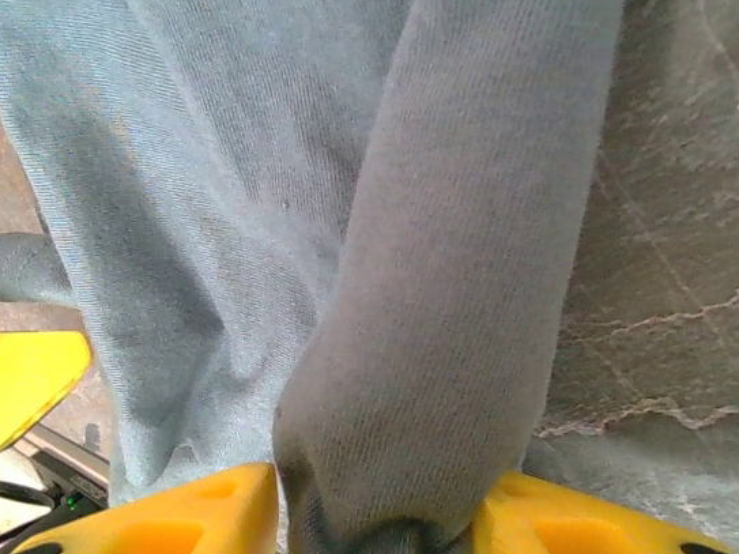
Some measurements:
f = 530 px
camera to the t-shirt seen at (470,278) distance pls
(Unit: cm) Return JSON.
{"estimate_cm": 7.1}
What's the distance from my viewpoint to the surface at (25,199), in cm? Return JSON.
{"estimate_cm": 22.6}
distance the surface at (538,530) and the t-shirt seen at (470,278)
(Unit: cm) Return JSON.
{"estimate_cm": 3.4}
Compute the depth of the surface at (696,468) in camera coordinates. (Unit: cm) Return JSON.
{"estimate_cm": 9.4}
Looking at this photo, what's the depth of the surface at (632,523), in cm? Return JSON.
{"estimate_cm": 6.8}
